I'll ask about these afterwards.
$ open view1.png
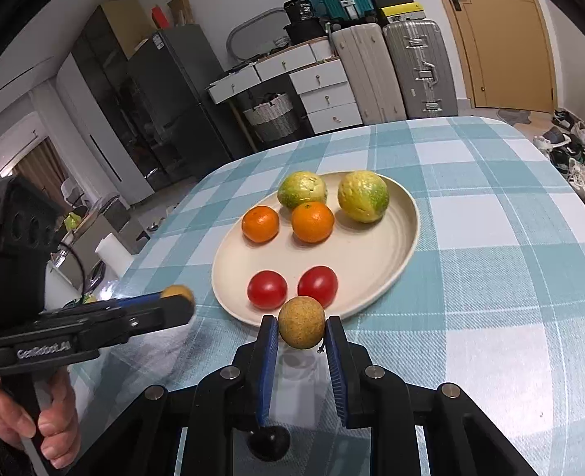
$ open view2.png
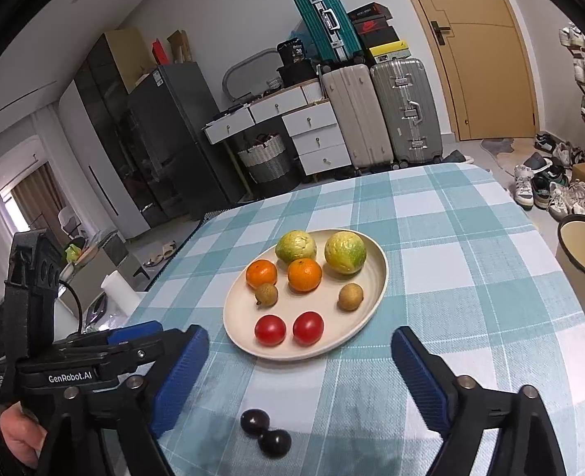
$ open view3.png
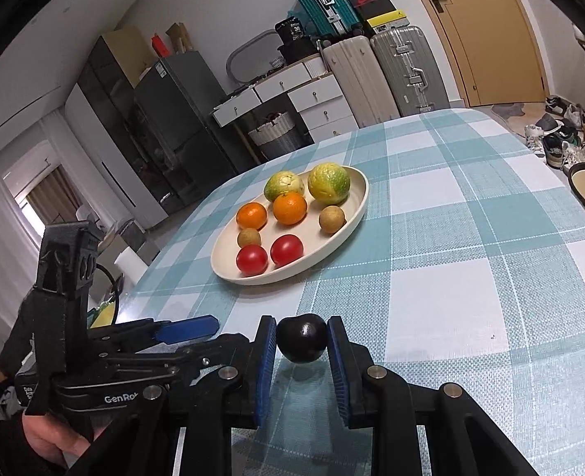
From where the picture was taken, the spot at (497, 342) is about 9.2 cm away.
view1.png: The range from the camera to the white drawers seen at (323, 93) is 166.8 cm.
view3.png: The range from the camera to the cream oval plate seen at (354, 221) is 19.9 cm.
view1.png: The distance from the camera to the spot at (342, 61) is 145.4 cm.
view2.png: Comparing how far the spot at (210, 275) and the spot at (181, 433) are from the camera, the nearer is the spot at (181, 433).
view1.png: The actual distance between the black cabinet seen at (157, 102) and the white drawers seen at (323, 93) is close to 158.3 cm.
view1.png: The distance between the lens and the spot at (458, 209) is 19.5 cm.
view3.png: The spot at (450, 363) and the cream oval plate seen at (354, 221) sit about 12.9 cm from each other.
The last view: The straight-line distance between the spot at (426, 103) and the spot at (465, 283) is 189.2 cm.
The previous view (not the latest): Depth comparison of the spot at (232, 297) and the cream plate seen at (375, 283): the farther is the spot at (232, 297).
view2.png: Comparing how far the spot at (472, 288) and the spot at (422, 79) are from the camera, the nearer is the spot at (472, 288).
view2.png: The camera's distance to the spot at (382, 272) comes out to 25.9 cm.
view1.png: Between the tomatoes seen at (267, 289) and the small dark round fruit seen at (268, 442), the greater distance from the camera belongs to the tomatoes.
